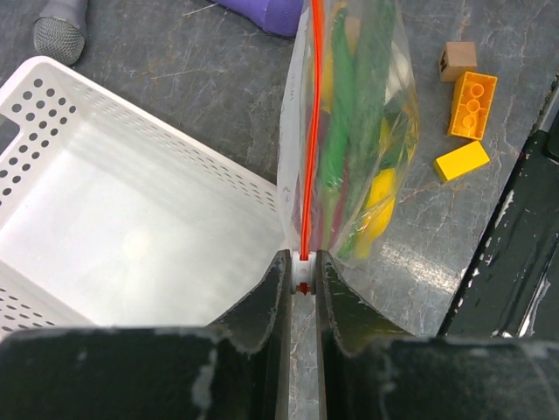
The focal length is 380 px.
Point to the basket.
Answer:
(162, 140)

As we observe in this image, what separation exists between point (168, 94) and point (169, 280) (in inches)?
7.99

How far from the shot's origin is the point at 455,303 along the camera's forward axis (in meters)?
0.35

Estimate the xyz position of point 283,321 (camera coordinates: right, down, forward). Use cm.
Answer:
(0.1, 2.4, 8.1)

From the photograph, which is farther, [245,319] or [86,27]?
[86,27]

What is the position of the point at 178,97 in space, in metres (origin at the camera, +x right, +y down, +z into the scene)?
(-0.110, -0.124, 0.426)

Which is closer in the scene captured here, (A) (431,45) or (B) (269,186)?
(B) (269,186)

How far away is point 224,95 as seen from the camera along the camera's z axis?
42.2 centimetres

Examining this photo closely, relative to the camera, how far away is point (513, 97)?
1.281 ft

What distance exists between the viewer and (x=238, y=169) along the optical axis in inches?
12.23

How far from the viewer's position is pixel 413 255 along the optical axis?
14.20 inches

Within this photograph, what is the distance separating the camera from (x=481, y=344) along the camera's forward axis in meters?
0.03

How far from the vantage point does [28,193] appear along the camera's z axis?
0.41 meters

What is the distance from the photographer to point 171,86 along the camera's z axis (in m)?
0.43

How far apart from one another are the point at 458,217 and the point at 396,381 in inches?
14.80

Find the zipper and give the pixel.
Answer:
(312, 140)

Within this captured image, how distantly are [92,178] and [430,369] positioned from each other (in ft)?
1.42

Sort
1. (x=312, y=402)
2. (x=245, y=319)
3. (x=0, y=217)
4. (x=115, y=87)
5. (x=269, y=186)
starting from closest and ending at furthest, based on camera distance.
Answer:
(x=245, y=319)
(x=269, y=186)
(x=312, y=402)
(x=0, y=217)
(x=115, y=87)

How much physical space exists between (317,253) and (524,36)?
0.43 metres
